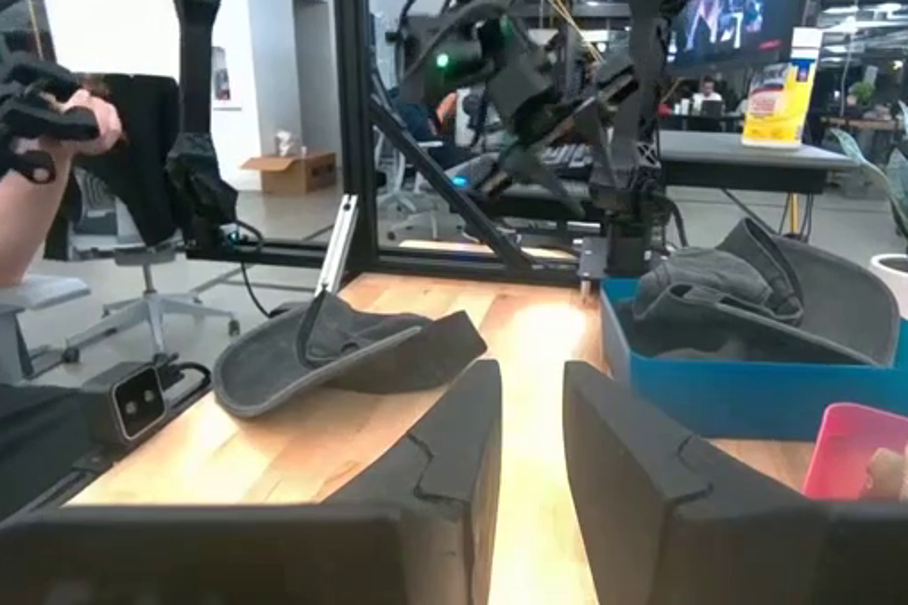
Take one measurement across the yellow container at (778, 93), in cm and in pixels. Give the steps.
True size ≈ 9.9 cm
Edges: (753, 81), (809, 93)
Apparent size = √((809 - 753)² + (93 - 81)²) = 57 px
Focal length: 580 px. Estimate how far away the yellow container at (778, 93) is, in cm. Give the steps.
Depth = focal length × true size / apparent size = 580 × 9.9 / 57 = 100.7 cm
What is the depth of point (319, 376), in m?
0.436
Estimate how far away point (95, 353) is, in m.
2.458
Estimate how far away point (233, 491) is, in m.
0.381
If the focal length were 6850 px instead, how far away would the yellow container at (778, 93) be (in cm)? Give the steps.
Depth = focal length × true size / apparent size = 6850 × 9.9 / 57 = 1189.7 cm
